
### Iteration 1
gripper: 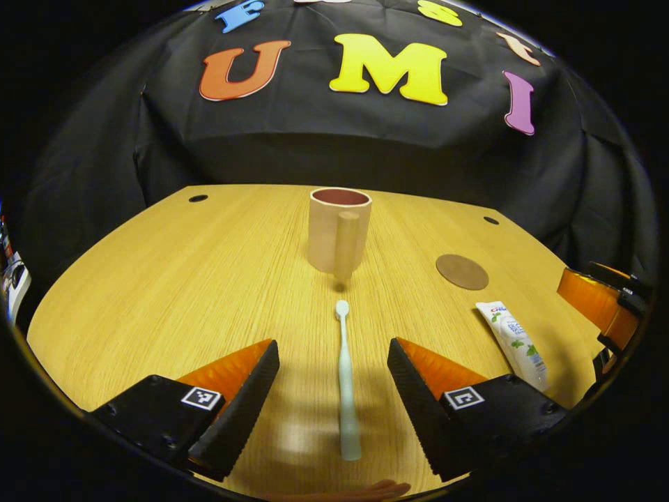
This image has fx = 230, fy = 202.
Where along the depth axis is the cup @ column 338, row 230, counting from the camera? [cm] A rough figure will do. 22 cm
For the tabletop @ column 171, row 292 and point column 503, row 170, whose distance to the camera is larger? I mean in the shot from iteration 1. Point column 503, row 170

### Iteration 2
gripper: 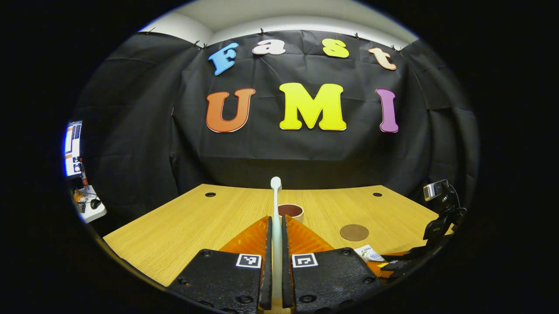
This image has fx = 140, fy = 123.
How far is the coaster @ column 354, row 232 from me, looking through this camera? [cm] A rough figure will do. 32 cm

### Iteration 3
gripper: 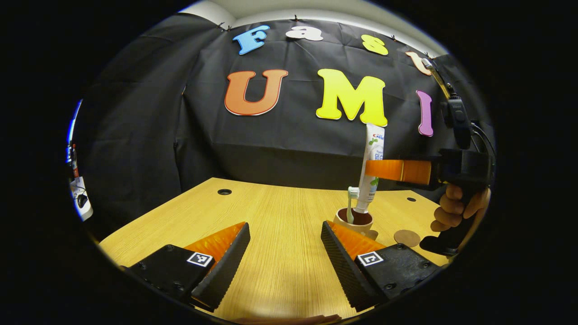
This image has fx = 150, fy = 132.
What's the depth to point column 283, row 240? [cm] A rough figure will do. 27 cm

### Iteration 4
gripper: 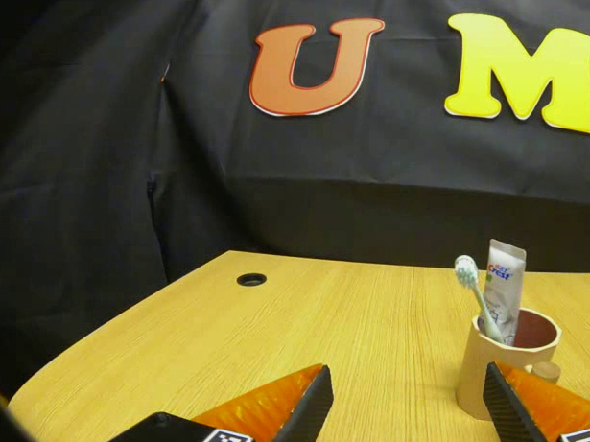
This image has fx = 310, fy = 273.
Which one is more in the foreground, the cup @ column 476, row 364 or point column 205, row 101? The cup @ column 476, row 364
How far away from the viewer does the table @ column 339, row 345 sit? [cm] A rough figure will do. 32 cm
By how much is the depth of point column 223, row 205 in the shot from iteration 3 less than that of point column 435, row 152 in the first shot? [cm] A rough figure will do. 17 cm
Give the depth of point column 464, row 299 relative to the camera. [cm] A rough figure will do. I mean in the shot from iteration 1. 25 cm
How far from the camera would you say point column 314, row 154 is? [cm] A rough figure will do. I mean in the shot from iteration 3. 60 cm
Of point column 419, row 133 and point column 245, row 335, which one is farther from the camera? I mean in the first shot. Point column 419, row 133
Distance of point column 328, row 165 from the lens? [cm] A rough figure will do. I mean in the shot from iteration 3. 61 cm
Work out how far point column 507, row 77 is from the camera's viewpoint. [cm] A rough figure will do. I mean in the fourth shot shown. 45 cm
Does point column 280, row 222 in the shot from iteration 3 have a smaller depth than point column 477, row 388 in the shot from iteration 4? No
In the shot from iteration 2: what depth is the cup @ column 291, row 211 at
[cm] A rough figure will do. 37 cm
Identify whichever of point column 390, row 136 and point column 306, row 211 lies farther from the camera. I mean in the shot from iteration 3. Point column 390, row 136
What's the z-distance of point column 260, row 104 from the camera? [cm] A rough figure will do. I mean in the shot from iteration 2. 70 cm
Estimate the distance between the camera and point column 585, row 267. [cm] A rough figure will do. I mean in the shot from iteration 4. 43 cm
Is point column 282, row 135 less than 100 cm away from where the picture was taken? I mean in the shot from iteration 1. Yes
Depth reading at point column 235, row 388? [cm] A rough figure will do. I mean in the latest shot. 26 cm
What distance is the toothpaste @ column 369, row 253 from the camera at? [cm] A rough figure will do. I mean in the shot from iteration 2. 21 cm
